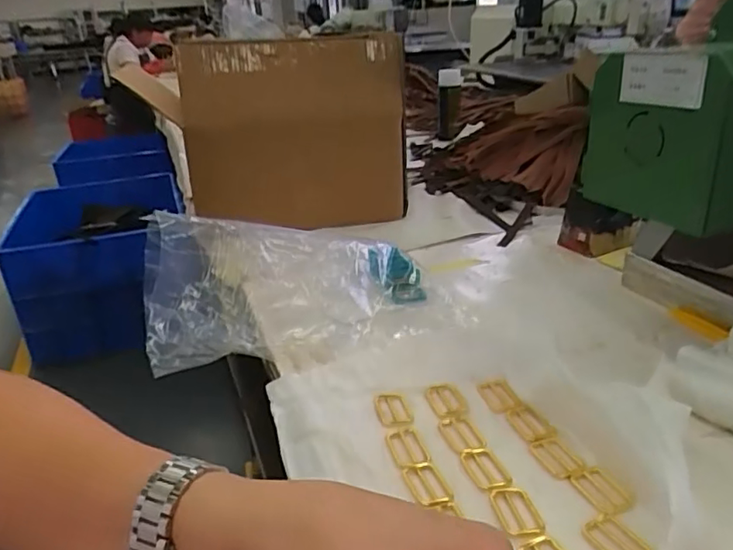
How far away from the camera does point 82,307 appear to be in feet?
6.525

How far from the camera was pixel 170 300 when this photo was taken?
604 mm

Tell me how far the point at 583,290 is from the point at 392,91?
1.509 feet

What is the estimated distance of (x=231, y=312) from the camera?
0.629m

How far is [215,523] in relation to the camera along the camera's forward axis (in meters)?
0.232

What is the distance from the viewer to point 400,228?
3.404ft

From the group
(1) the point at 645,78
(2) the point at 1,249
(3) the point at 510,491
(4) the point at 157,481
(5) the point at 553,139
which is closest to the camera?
(4) the point at 157,481

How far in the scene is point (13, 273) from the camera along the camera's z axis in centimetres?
201.6

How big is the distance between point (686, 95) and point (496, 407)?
320 mm

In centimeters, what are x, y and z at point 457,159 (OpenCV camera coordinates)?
(19.9, -25.2, 126.3)

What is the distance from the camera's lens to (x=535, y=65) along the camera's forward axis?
2.423m

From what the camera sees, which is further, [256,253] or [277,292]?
[277,292]

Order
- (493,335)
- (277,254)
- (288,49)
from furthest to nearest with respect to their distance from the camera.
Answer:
1. (288,49)
2. (277,254)
3. (493,335)

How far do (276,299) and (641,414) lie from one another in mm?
461

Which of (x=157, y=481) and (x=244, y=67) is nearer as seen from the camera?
(x=157, y=481)

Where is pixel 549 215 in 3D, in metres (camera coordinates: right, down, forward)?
(0.308, -0.100, 0.970)

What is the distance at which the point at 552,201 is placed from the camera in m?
1.050

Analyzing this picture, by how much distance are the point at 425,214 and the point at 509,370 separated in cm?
57.1

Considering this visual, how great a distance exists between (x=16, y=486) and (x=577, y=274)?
2.325ft

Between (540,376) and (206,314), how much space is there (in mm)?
346

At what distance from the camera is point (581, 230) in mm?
873

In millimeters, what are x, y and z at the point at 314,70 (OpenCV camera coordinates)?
(-82, -328, 922)

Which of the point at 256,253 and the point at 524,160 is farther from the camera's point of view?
the point at 524,160
